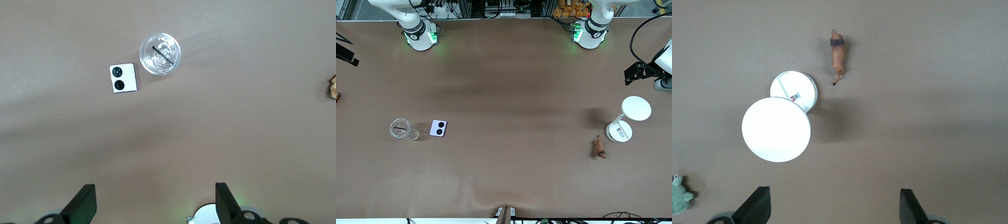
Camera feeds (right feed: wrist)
Moving straight along its axis, the tool tip reaches the level of the white lamp near [794, 91] after 414 mm.
Lining up the fingers on the white lamp near [794, 91] means moving them 134 mm to the left and 95 mm up.
